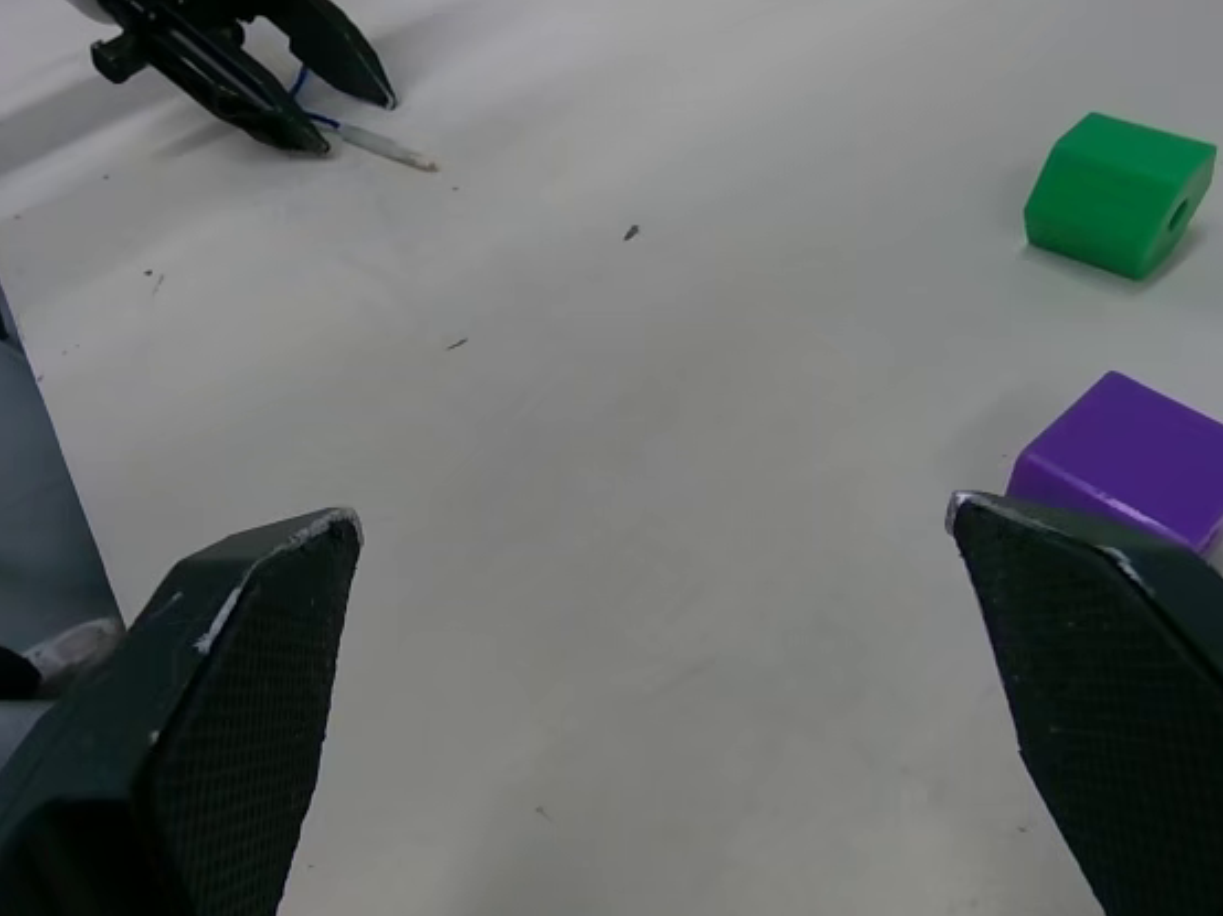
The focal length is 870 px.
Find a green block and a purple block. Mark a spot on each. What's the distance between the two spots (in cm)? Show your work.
Green block: pixel (1118, 193), depth ≈ 19.0 cm
Purple block: pixel (1144, 458), depth ≈ 13.9 cm
Offset across the image ≈ 6.6 cm
Depth offset = 19.0 - 13.9 = 5.1 cm
Total distance = √(offset across the image² + depth offset²) = √(6.6² + 5.1²) = 8.3 cm
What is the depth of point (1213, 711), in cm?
6.2
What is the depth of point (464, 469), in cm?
20.0
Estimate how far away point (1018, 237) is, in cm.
21.8
